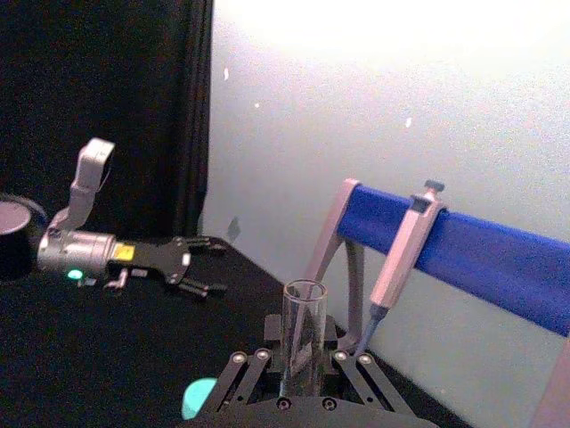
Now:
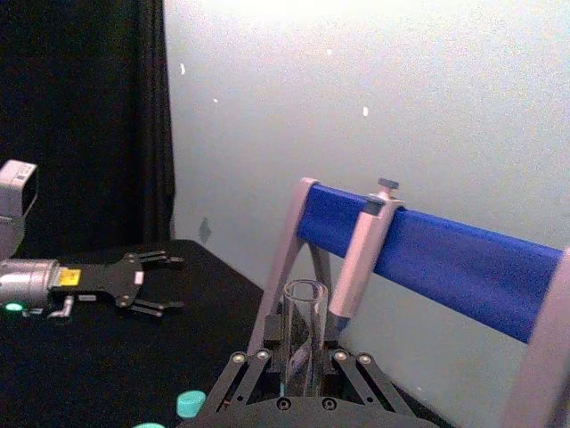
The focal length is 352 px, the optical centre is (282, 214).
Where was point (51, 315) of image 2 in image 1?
[107, 285]
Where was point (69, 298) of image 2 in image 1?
[124, 270]
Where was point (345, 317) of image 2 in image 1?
[384, 308]
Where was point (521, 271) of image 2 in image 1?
[562, 270]
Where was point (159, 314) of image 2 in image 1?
[204, 294]
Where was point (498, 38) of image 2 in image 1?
[545, 59]
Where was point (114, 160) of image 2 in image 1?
[152, 155]
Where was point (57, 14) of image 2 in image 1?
[116, 17]
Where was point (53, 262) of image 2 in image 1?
[112, 237]
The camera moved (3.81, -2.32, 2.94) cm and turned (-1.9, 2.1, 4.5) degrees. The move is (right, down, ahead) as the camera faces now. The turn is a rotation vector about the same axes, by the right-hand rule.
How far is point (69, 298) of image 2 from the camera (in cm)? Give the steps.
In image 1: (124, 270)
Lens distortion: small
Without the rotation = (124, 270) rotated by (1.9, -2.1, -4.5) degrees = (114, 272)
Parallax in x = 114 - 69 = 45 px
Pixels from centre = 114 - 282 = -168 px
Depth = (focal length * move right - pixels from centre * move ahead) / parallax = (352 * 3.81 - (-168) * 2.94) / 45 = (1341.12 - (-493.92)) / 45 = 1835.04 / 45 = 40.8 cm
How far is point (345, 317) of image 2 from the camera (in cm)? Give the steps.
In image 1: (384, 308)
Lens distortion: small
Without the rotation = (384, 308) rotated by (1.9, -2.1, -4.5) degrees = (376, 287)
Parallax in x = 376 - 345 = 31 px
Pixels from centre = 376 - 282 = 94 px
Depth = (focal length * move right - pixels from centre * move ahead) / parallax = (352 * 3.81 - 94 * 2.94) / 31 = (1341.12 - 276.36) / 31 = 1064.76 / 31 = 34.3 cm
